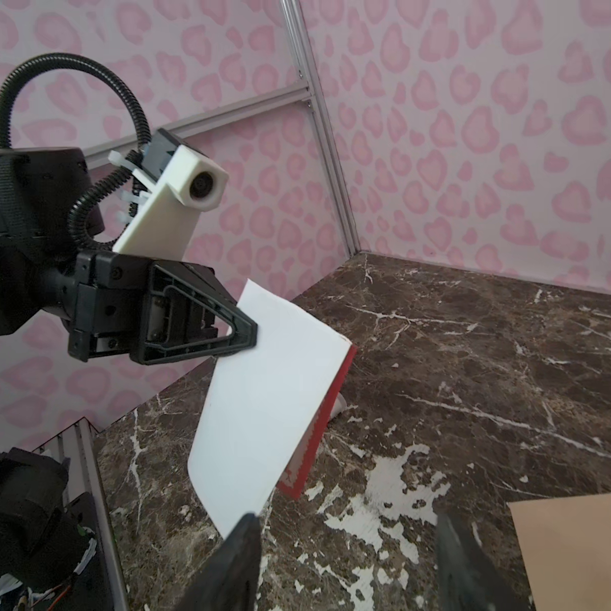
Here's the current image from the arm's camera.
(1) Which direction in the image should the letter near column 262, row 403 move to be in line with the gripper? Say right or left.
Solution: Right
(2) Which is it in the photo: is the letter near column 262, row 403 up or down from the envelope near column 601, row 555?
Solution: Up
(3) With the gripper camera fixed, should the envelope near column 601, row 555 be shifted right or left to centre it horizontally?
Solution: Left
